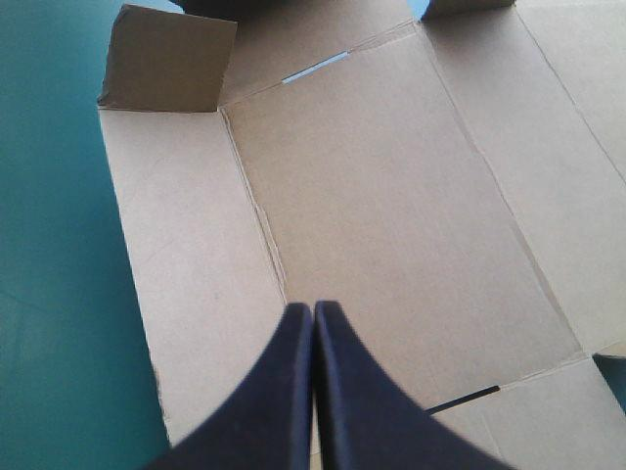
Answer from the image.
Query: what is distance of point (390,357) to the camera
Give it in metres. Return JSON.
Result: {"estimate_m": 0.349}
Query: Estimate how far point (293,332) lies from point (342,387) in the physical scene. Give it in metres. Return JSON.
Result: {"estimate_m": 0.022}
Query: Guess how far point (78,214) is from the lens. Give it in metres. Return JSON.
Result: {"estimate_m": 0.429}
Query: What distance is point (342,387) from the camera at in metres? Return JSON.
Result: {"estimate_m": 0.079}
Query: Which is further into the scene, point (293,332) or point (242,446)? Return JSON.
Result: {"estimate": "point (293,332)"}
